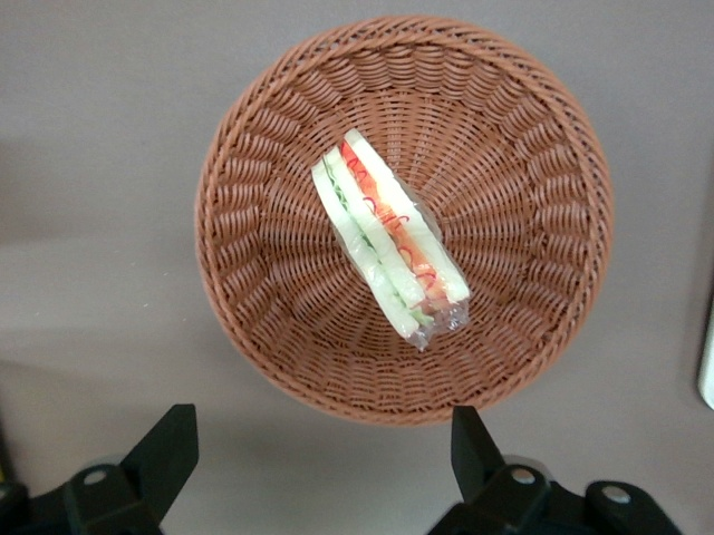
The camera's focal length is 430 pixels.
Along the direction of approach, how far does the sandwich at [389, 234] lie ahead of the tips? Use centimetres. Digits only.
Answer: 10.6
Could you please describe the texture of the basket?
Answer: It has a woven, wicker-like texture.
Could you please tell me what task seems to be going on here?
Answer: Picking or placing a wrapped item
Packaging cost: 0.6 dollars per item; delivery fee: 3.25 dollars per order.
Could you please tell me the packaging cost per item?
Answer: 0.6 dollars
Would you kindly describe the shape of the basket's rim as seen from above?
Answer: The basket's rim is round.
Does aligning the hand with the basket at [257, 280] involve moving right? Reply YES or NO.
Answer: NO
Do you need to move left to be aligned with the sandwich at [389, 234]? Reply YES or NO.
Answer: NO
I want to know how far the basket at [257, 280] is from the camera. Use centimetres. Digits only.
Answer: 35.0
